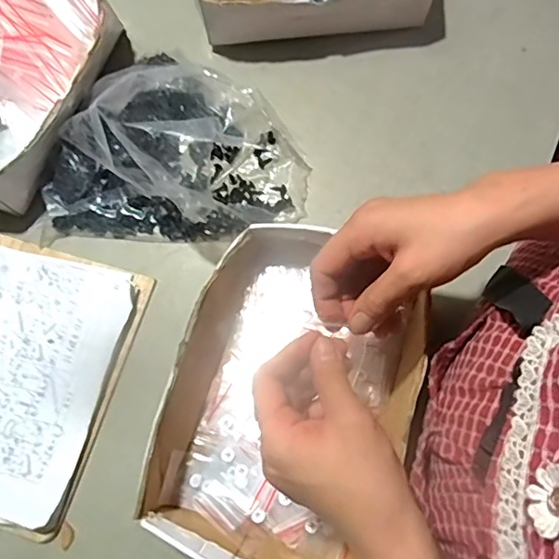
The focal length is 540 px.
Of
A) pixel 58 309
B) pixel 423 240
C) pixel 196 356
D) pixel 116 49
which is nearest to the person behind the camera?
pixel 423 240

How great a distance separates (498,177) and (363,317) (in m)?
0.127

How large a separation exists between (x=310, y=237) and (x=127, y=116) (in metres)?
0.174

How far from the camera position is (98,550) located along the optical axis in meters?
0.465

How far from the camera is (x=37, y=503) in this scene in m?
0.462

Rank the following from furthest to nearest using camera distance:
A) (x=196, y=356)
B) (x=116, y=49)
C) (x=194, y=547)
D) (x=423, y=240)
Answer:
1. (x=116, y=49)
2. (x=196, y=356)
3. (x=194, y=547)
4. (x=423, y=240)

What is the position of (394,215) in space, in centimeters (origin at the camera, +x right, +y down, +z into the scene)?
(7.2, -4.0, 33.2)

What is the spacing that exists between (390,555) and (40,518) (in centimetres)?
29.2

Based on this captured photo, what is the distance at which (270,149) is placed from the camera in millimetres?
532

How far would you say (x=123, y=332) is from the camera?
1.632ft

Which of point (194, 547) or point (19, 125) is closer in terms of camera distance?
point (194, 547)

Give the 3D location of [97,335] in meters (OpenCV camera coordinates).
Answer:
(-0.159, 0.048, 0.498)

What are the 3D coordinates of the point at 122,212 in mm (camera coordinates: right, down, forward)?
(-144, -64, 508)

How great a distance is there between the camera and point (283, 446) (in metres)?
0.325

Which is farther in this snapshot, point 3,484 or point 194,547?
point 3,484

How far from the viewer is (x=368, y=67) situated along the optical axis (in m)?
0.546

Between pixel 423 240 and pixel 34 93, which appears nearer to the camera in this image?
pixel 423 240

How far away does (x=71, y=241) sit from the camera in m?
0.526

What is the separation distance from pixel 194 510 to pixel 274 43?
1.459 feet

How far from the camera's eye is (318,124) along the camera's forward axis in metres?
0.535

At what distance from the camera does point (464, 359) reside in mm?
375

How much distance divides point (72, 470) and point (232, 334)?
0.165 m

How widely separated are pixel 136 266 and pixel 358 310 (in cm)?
24.0
